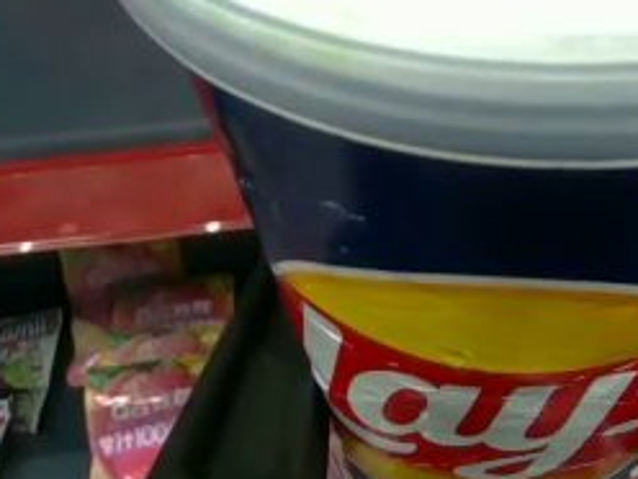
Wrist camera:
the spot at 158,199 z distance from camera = 369 millimeters
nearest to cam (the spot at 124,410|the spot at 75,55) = The spot at 75,55
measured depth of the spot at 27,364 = 794 millimeters
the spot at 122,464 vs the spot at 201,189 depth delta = 331 millimeters
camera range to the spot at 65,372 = 791 millimeters
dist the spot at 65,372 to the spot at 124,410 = 105 millimeters
